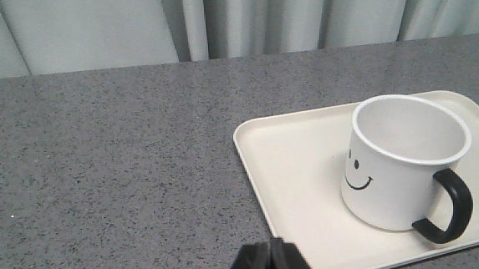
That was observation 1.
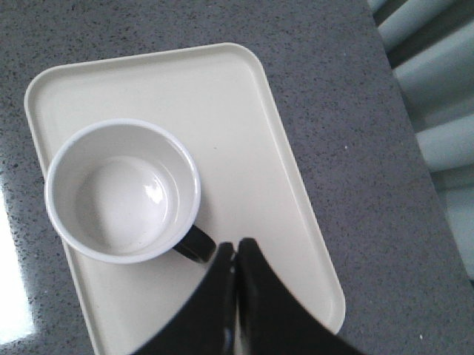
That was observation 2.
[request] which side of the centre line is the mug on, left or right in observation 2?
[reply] Left
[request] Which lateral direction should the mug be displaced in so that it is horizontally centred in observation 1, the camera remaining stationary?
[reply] Left
